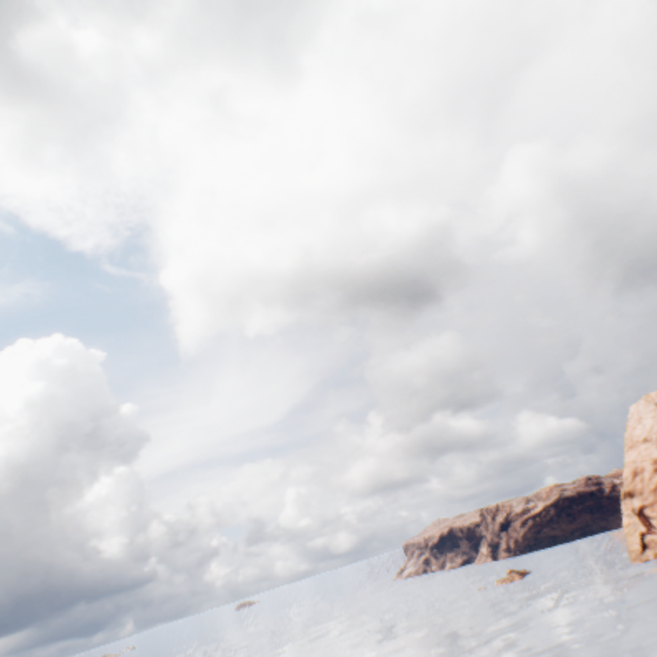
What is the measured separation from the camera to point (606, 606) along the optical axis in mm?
78748

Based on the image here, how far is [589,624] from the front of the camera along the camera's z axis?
72.2 meters

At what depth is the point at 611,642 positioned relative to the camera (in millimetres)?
62727

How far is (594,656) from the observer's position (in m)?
60.1

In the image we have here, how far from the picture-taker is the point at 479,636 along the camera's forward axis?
83.1 meters

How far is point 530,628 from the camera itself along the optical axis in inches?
3116

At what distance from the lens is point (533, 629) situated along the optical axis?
7775 cm
